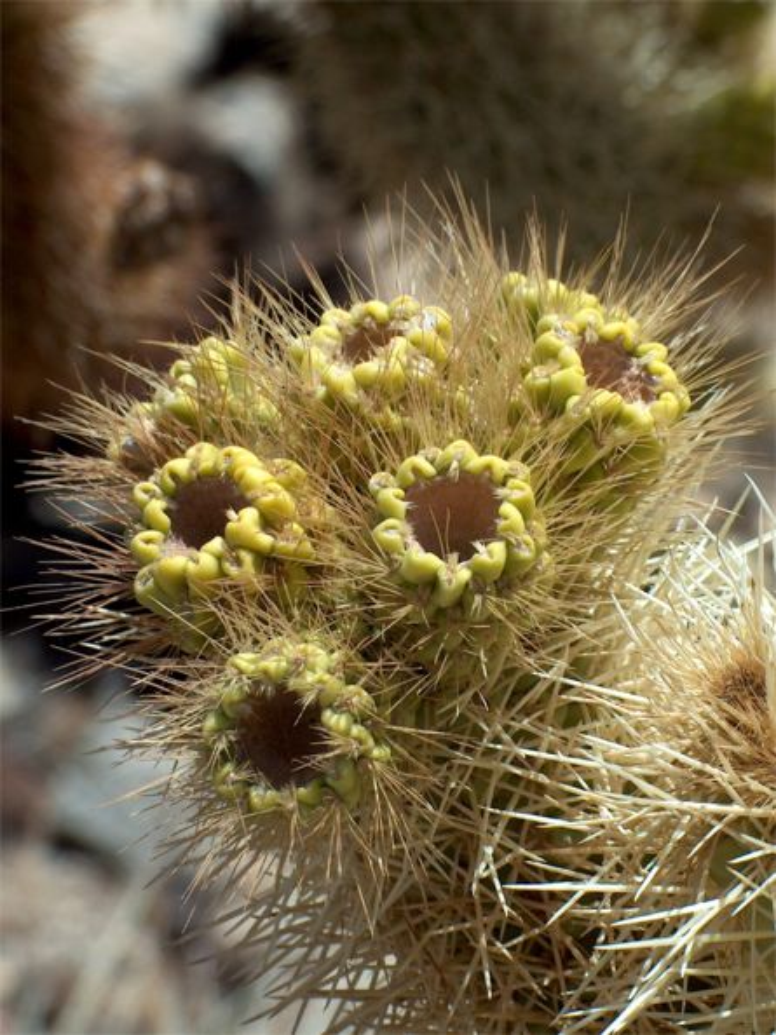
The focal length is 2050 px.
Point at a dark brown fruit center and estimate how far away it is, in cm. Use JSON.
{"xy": [279, 739], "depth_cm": 23.2}
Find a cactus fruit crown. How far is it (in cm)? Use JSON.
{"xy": [290, 729], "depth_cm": 23.1}
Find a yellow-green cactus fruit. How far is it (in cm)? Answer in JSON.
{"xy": [217, 527], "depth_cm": 24.1}
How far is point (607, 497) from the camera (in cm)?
25.0
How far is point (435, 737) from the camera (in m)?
0.244
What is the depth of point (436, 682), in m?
0.238
